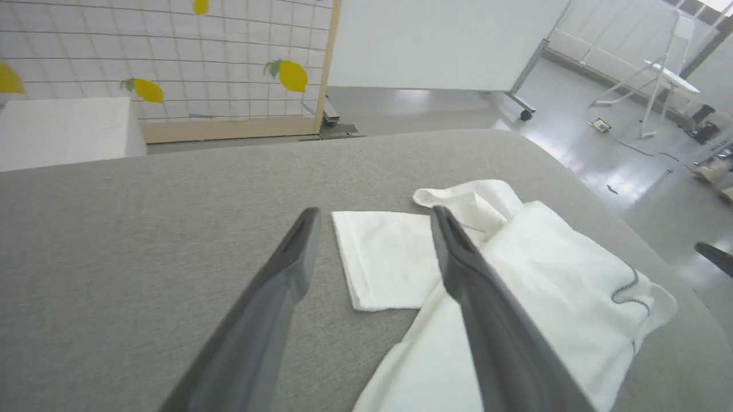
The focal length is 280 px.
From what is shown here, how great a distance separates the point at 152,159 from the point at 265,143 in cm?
60.2

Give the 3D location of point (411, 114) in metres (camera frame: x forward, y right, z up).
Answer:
(1.233, 0.202, 0.356)

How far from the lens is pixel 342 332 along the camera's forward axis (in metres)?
0.190

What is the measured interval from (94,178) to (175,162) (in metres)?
0.063

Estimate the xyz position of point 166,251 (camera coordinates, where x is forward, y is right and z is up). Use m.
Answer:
(0.198, -0.142, -0.041)

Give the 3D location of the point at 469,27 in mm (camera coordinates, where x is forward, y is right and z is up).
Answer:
(1103, 415, 665)

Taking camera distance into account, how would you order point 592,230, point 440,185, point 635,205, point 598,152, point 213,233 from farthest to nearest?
point 598,152 → point 635,205 → point 592,230 → point 440,185 → point 213,233

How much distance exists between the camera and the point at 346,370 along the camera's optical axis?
175mm

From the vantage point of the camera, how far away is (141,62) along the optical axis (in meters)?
0.579

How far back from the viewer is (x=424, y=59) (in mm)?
1122

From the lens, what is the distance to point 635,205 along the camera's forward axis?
1.348 meters

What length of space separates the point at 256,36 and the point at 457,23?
2.590 feet

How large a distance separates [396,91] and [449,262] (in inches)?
53.32

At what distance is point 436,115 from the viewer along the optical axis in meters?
1.293

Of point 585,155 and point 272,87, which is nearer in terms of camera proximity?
point 272,87

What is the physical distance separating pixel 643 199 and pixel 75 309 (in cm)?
204.7

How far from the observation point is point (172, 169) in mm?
257

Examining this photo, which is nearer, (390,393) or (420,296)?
(390,393)

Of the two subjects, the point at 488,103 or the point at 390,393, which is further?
the point at 488,103

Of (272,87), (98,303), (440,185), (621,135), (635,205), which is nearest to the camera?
(98,303)

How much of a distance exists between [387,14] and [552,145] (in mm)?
1126

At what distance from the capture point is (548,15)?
4.025 ft

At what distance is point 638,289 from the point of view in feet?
0.829
